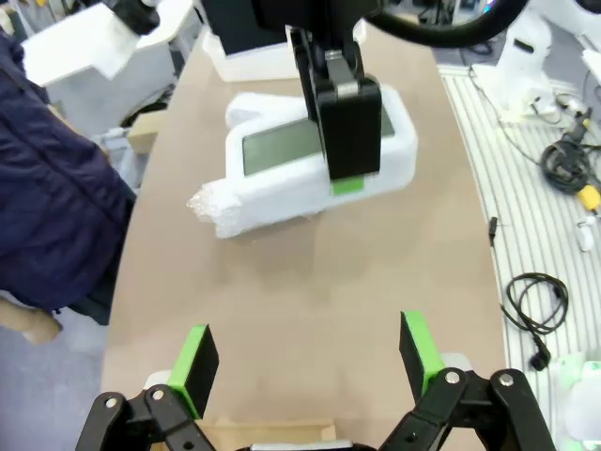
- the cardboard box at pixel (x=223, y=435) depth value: 0.390 meters
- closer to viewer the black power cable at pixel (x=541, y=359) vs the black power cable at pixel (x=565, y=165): The black power cable at pixel (x=541, y=359)
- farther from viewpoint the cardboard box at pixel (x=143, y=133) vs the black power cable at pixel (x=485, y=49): The black power cable
